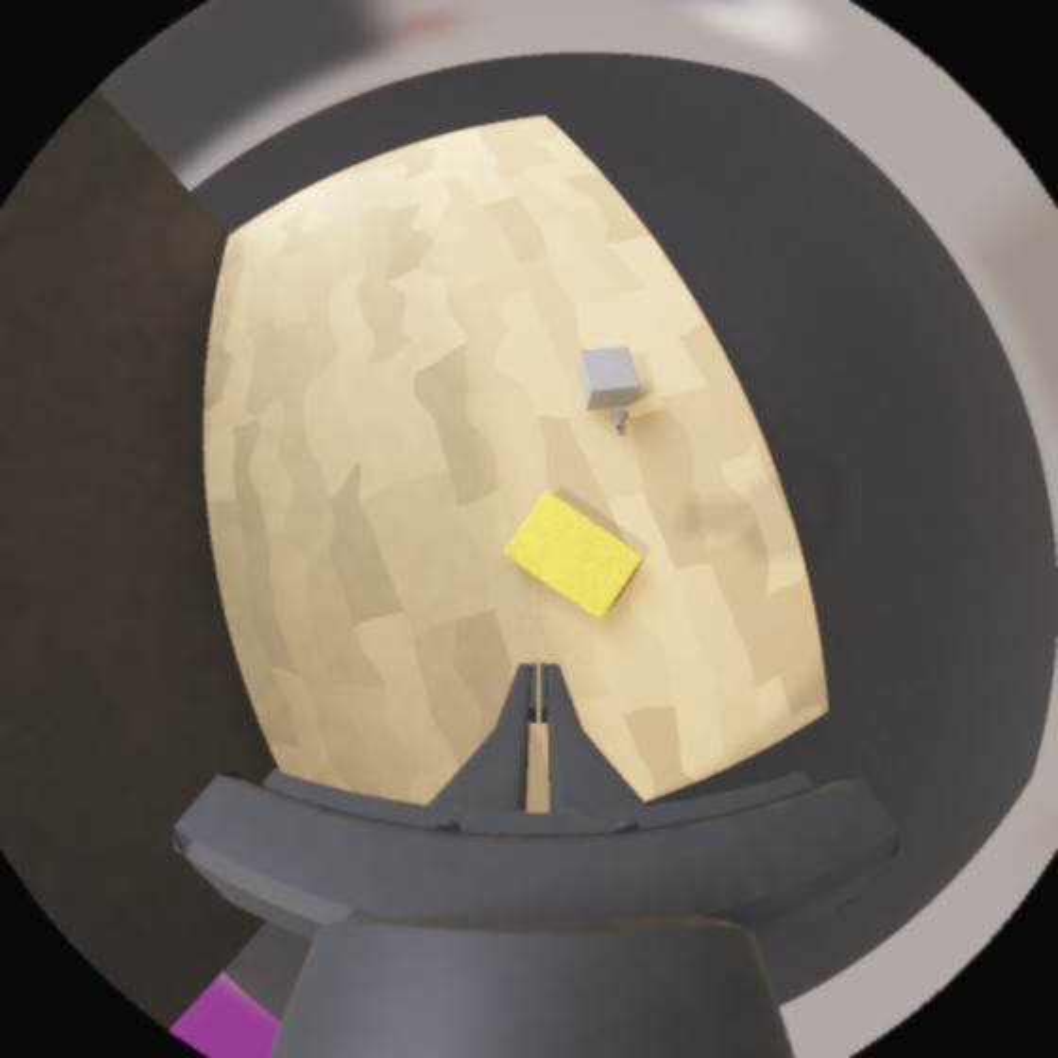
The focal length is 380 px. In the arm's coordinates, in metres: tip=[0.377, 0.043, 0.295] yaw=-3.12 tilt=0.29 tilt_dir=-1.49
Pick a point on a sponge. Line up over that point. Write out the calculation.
Sponge: at (573, 554)
Spot straight below the gripper: (542, 605)
Error right in the picture ≈ 0.027 m
Error up in the picture ≈ 0.047 m
Picture right, in the arm's axes = (cos(yaw), sin(yaw)) = (cos(-3.12), sin(-3.12)) = (-1.000, -0.022)
Picture up, in the arm's axes = (-sin(yaw), cos(yaw)) = (0.022, -1.000)
Move = error right × picture right + error up × picture up = 0.027 × (-1.000, -0.022) + 0.047 × (0.022, -1.000) = (-0.026, -0.048) m
Target = tip + move = (0.377, 0.043) + (-0.026, -0.048) = (0.351, -0.005) m
Length of the move = √((-0.026)² + (-0.048)²) = 0.055 m
Lined up before the move (within 0.02 m)? 0.055 ≥ 0.02, so no
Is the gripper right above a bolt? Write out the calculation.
Bolt: at (618, 422)
Spot straight below the gripper: (542, 605)
Error right in the picture ≈ 0.074 m
Error up in the picture ≈ 0.175 m
Picture right, in the arm's axes = (cos(yaw), sin(yaw)) = (cos(-3.12), sin(-3.12)) = (-1.000, -0.022)
Picture up, in the arm's axes = (-sin(yaw), cos(yaw)) = (0.022, -1.000)
Move = error right × picture right + error up × picture up = 0.074 × (-1.000, -0.022) + 0.175 × (0.022, -1.000) = (-0.070, -0.177) m
Target = tip + move = (0.377, 0.043) + (-0.070, -0.177) = (0.307, -0.134) m
Length of the move = √((-0.070)² + (-0.177)²) = 0.190 m
Lined up (within 0.02 m)? 0.190 ≥ 0.02, so no
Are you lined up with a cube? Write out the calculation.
Cube: at (607, 376)
Spot straight below the gripper: (542, 605)
Error right in the picture ≈ 0.059 m
Error up in the picture ≈ 0.207 m
Picture right, in the arm's axes = (cos(yaw), sin(yaw)) = (cos(-3.12), sin(-3.12)) = (-1.000, -0.022)
Picture up, in the arm's axes = (-sin(yaw), cos(yaw)) = (0.022, -1.000)
Move = error right × picture right + error up × picture up = 0.059 × (-1.000, -0.022) + 0.207 × (0.022, -1.000) = (-0.054, -0.208) m
Target = tip + move = (0.377, 0.043) + (-0.054, -0.208) = (0.323, -0.165) m
Length of the move = √((-0.054)² + (-0.208)²) = 0.215 m
Lined up (within 0.02 m)? 0.215 ≥ 0.02, so no
